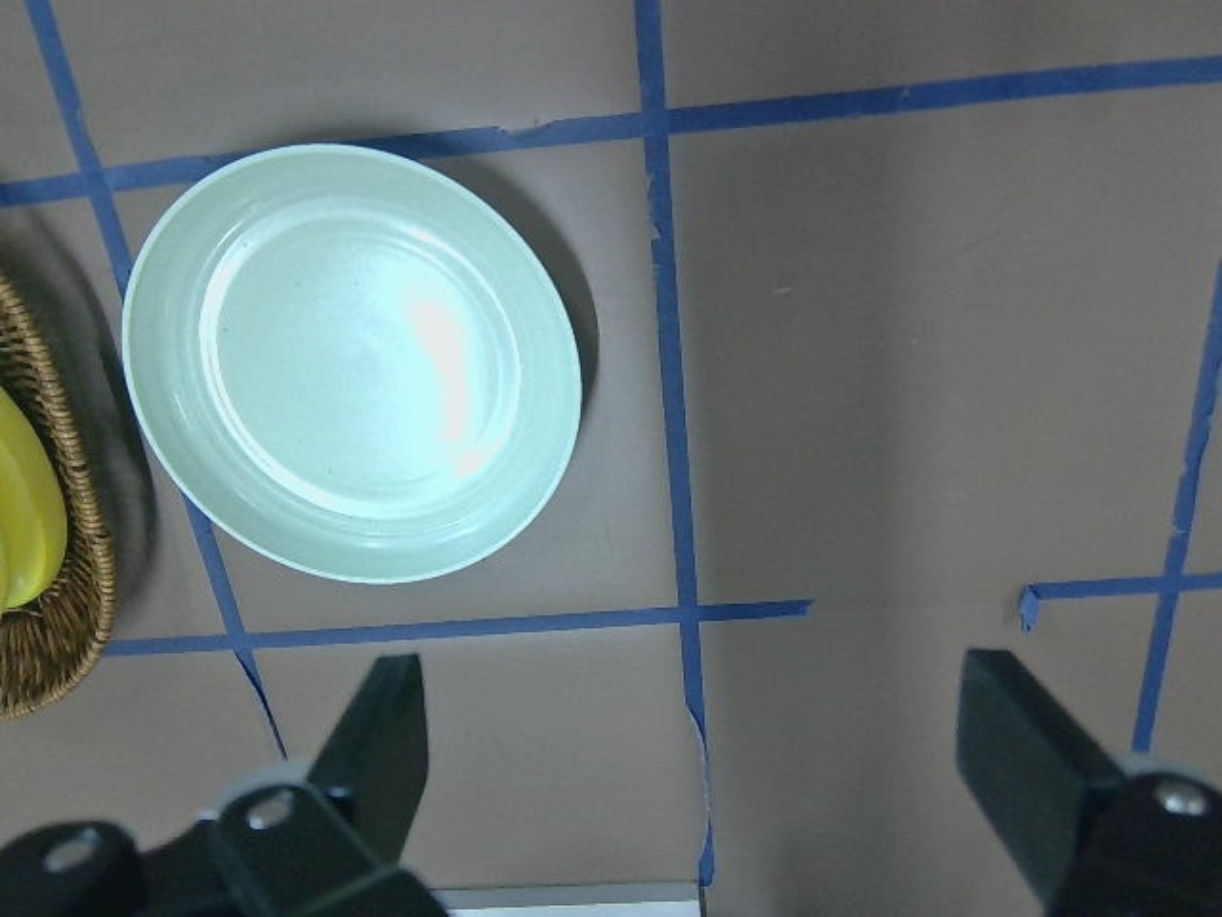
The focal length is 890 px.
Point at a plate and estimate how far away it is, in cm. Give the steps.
Pixel: (350, 352)
Opposite edges: (184, 196), (519, 531)
Apparent size = √((519 − 184)² + (531 − 196)²) = 474 px
True size ≈ 19.5 cm
Distance = focal length × true size ÷ apparent size = 890 × 19.5 ÷ 474 = 36.6 cm
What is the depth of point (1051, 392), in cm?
39.9
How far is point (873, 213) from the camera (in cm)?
37.0
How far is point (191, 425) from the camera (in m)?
0.402
